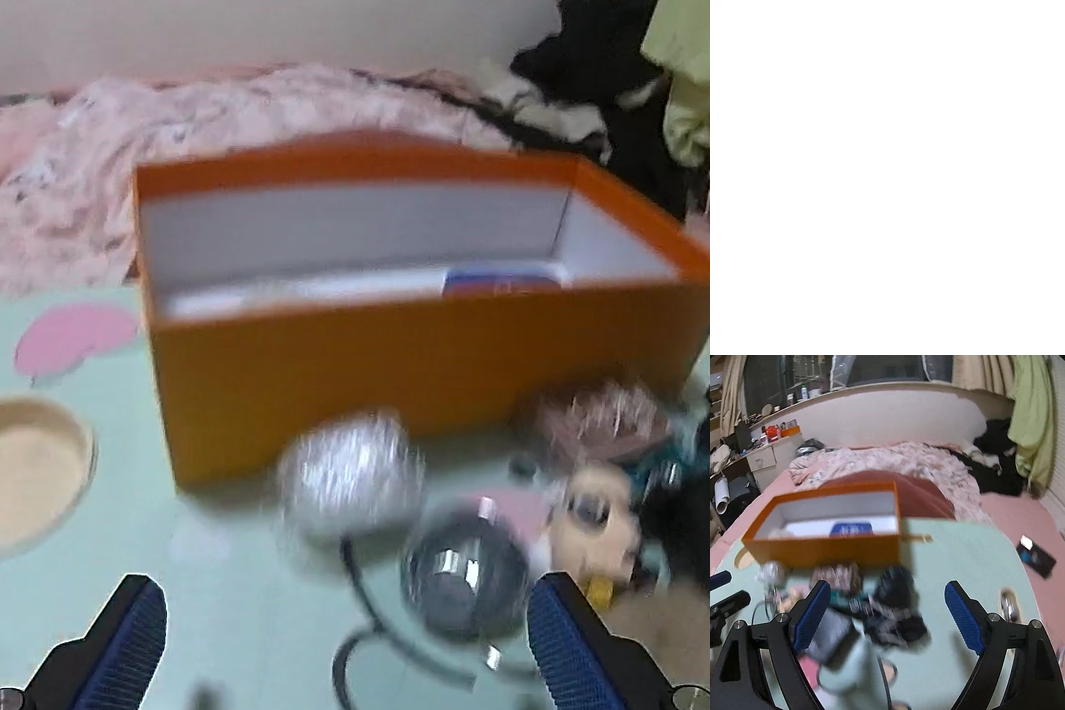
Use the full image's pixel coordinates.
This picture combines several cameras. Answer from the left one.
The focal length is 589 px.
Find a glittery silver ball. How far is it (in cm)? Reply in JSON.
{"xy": [353, 480], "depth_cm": 16.4}
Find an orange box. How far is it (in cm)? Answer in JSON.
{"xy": [424, 371], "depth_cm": 18.6}
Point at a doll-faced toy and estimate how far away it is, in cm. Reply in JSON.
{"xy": [597, 523], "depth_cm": 15.1}
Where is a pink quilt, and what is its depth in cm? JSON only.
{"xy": [177, 132], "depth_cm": 61.5}
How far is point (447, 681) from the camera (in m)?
0.148
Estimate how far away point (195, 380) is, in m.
0.163
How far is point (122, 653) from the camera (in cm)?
8.7
